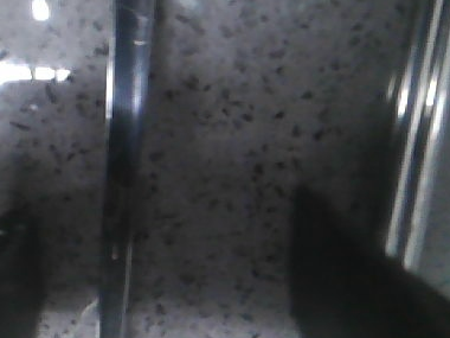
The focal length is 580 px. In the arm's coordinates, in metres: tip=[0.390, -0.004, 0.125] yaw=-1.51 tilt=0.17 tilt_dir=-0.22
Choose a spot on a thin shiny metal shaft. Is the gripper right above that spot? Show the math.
Thin shiny metal shaft: at (425, 80)
Going straight down, the gripper lands at: (169, 230)
Gap right in the picture: about 0.053 m
Gap up in the picture: about 0.032 m
Picture right, in the arm's axes = (cos(yaw), sin(yaw)) = (cos(-1.51), sin(-1.51)) = (0.061, -0.998)
Picture up, in the arm's axes = (-sin(yaw), cos(yaw)) = (0.998, 0.061)
Move = gap right * picture right + gap up * picture up = 0.053 * (0.061, -0.998) + 0.032 * (0.998, 0.061) = (0.035, -0.051) m
Goal = tip + move = (0.390, -0.004) + (0.035, -0.051) = (0.425, -0.055) m
Length of the move = sqrt(0.035^2 + (-0.051)^2) = 0.062 m
Lined up (within 0.02 m)? 0.062 >= 0.02, so no
